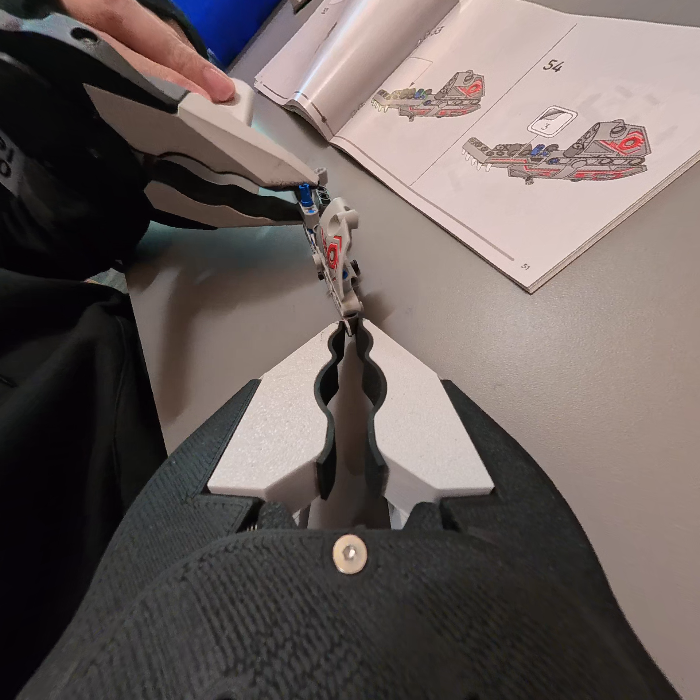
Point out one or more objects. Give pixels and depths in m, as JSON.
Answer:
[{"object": "grey Lego assembly", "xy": [335, 246], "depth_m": 0.122}, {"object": "open instruction booklet", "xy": [492, 113], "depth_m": 0.165}, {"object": "grey table", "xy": [530, 416], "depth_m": 0.115}]

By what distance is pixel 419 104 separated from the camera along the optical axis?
0.191m

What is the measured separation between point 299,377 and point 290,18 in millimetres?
460

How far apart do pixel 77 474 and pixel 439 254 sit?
27.3 cm

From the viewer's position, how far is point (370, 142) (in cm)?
20.2

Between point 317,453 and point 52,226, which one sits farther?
point 52,226

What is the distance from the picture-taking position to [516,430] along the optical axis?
11.6 centimetres

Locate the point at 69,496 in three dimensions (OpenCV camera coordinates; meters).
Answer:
(-0.185, 0.096, 0.193)

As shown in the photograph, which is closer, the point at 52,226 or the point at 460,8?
the point at 460,8

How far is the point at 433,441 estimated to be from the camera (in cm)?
7.4

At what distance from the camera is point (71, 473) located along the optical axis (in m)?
0.198

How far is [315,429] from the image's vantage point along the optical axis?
77 millimetres

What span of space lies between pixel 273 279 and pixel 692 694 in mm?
246

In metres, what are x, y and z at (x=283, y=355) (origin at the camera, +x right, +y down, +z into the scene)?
(-0.042, 0.004, 0.187)

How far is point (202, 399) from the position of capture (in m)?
0.211

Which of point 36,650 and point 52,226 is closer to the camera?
point 36,650

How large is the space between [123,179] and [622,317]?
0.252 m

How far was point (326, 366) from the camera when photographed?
0.101 m
